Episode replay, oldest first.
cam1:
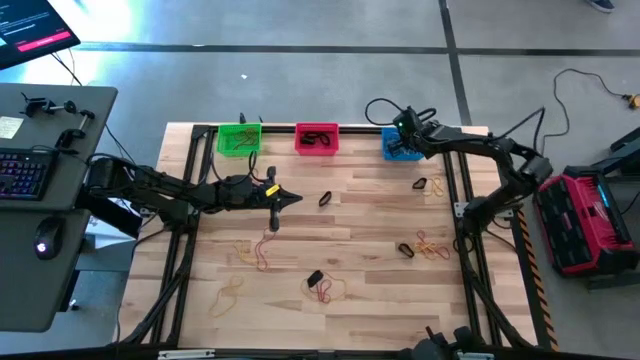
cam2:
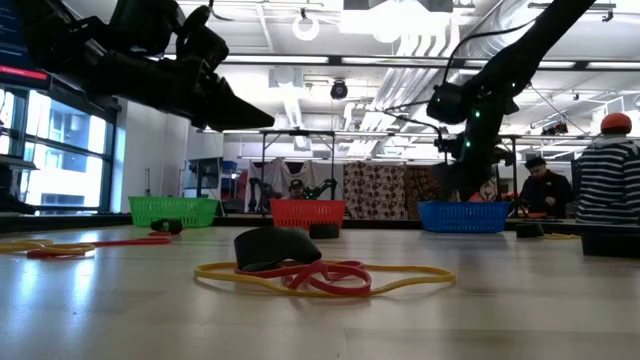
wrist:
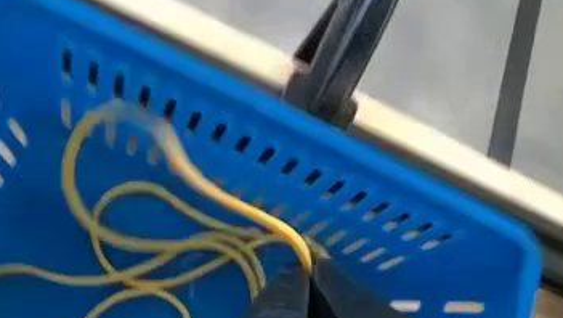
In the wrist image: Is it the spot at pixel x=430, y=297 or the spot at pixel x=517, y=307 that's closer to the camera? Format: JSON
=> {"value": "spot at pixel x=517, y=307"}
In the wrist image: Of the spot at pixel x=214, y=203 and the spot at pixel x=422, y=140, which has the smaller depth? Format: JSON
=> {"value": "spot at pixel x=214, y=203"}
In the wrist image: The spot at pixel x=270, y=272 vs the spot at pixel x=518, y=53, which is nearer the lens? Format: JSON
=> {"value": "spot at pixel x=270, y=272"}
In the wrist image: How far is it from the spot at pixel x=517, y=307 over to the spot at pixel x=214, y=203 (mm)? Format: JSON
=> {"value_mm": 93}
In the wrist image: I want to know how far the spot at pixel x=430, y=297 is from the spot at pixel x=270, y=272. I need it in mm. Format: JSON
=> {"value_mm": 51}
